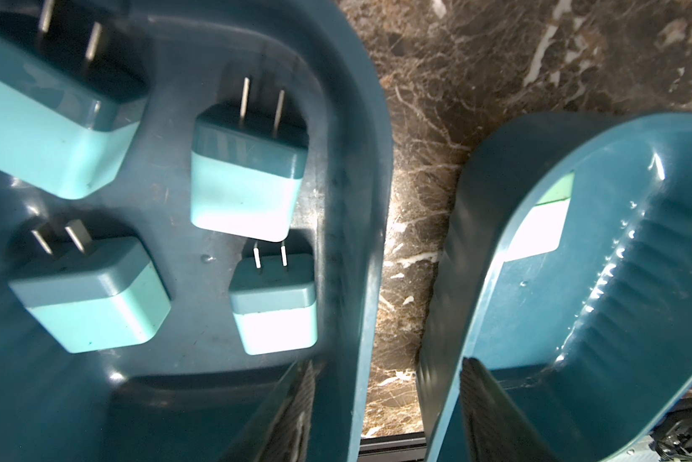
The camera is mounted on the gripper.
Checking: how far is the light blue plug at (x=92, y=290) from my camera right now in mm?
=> 122mm
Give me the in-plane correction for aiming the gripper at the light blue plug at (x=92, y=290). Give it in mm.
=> left 126mm / up 5mm
